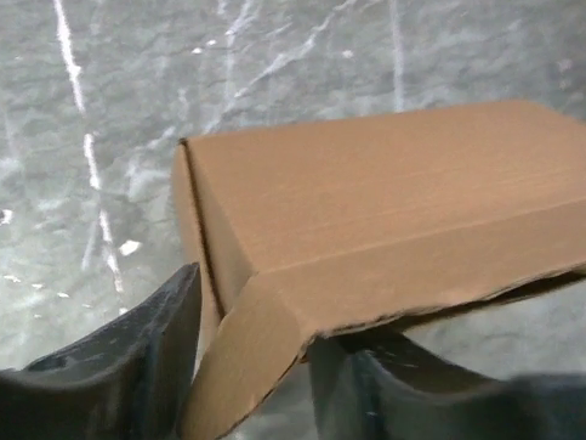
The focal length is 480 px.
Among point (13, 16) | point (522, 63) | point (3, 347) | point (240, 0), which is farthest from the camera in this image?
point (522, 63)

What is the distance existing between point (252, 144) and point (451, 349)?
14.7 cm

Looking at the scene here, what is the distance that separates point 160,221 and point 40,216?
0.183ft

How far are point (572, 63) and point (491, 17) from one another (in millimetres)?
66

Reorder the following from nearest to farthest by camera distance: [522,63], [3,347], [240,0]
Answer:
[3,347]
[240,0]
[522,63]

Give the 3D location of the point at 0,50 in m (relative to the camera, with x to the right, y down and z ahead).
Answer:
(-0.153, -0.089, 0.236)

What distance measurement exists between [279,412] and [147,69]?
0.190 metres

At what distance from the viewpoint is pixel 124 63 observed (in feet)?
0.830

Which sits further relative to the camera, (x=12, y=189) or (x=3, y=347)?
(x=12, y=189)

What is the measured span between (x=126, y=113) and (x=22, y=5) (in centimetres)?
8.7

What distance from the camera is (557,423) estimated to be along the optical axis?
35 millimetres

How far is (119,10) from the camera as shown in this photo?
0.865 feet

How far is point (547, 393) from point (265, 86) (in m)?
0.256

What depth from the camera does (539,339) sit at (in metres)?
0.266

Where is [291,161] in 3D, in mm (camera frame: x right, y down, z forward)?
(-1, -23, 191)

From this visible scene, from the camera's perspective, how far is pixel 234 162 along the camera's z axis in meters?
0.189

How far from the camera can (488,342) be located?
0.257 metres

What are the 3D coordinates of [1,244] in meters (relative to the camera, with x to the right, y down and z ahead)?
(-0.132, 0.011, 0.205)

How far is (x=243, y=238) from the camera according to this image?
138 millimetres

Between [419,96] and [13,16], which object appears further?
[419,96]

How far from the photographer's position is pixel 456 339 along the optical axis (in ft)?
0.826

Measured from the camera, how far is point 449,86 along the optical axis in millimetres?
311

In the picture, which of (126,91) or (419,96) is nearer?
(126,91)
